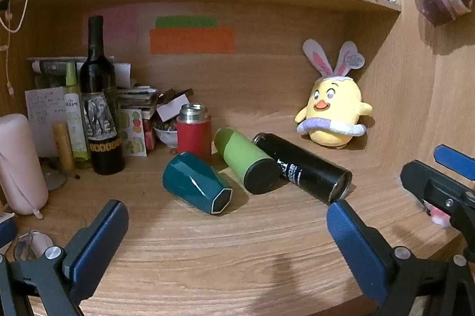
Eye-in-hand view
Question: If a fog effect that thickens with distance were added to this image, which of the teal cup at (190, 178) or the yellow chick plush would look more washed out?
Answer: the yellow chick plush

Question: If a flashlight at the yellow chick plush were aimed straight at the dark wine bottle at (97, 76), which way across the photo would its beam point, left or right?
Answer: left

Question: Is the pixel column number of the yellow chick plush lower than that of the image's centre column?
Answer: no

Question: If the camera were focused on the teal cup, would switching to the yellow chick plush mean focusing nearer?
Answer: no

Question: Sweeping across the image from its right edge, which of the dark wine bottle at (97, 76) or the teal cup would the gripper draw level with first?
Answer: the teal cup

